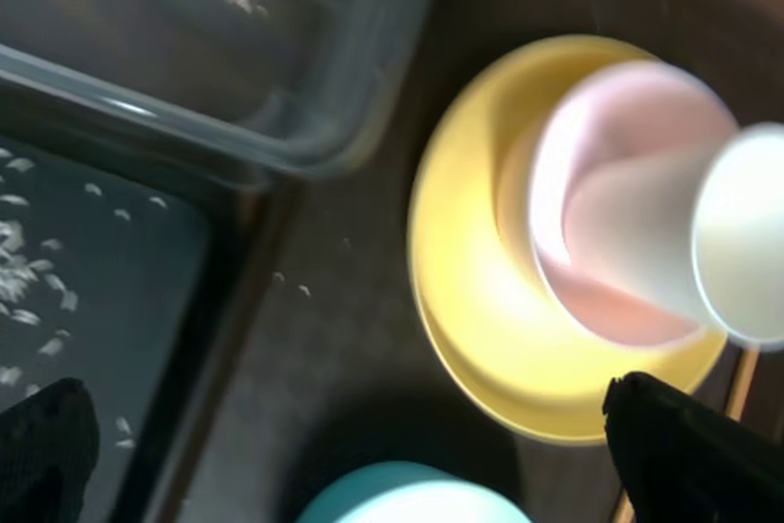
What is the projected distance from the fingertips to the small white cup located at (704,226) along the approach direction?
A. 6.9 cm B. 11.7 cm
B
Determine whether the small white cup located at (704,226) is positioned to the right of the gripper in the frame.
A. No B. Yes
B
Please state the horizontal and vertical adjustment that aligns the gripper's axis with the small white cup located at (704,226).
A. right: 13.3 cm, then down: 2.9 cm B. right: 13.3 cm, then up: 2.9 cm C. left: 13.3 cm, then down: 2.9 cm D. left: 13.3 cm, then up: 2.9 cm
A
